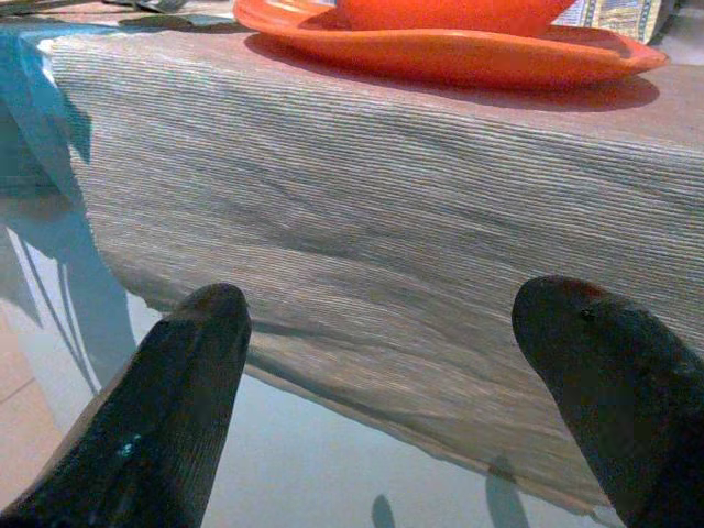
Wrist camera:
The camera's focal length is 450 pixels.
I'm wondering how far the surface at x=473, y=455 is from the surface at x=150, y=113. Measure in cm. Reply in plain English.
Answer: The surface at x=150, y=113 and the surface at x=473, y=455 sit about 22.5 centimeters from each other.
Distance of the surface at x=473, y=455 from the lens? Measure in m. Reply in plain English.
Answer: From the lens, the surface at x=473, y=455 is about 0.227 meters away.
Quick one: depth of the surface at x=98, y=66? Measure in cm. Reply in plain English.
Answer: From the viewpoint of this photo, the surface at x=98, y=66 is 19.3 centimeters away.
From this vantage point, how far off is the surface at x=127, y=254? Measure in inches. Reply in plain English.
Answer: Relative to the camera, the surface at x=127, y=254 sits at a depth of 9.4 inches.
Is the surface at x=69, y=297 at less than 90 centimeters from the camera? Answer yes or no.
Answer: Yes
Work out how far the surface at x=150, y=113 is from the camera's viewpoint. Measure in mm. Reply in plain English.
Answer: Measured from the camera, the surface at x=150, y=113 is 191 millimeters away.
